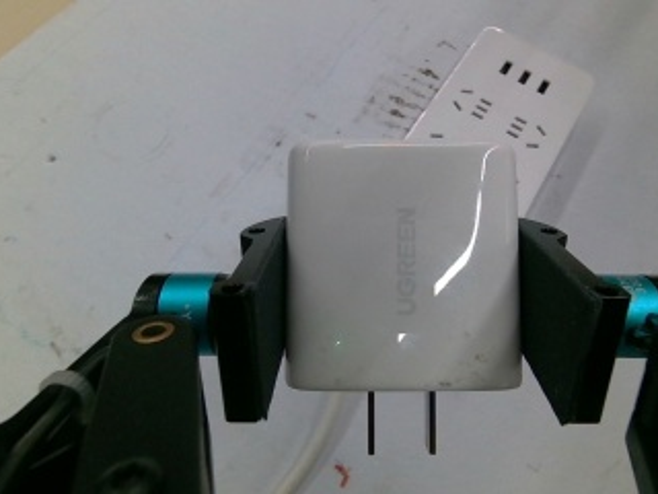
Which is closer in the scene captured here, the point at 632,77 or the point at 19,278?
the point at 19,278

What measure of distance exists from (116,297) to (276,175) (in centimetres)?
12.2

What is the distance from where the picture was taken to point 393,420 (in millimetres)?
241

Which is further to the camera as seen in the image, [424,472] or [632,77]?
[632,77]

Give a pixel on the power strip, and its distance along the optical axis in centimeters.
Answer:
(502, 108), 28.2 centimeters

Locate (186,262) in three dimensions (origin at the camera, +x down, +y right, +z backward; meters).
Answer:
(0.009, -0.086, -0.277)

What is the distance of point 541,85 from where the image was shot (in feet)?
0.945

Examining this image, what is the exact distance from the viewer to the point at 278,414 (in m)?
0.243

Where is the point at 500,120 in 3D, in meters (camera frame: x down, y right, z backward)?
(-0.081, 0.110, -0.278)

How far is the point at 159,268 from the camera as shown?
0.276 m

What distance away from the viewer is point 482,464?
9.13 inches

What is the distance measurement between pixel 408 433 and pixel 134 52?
32.4cm

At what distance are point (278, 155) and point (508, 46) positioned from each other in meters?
0.176

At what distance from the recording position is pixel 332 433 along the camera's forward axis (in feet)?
0.783

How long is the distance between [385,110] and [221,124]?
4.55 inches

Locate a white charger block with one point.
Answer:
(406,278)

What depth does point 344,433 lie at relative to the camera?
9.41 inches

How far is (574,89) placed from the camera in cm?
28.7

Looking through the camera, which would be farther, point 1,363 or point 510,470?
point 1,363
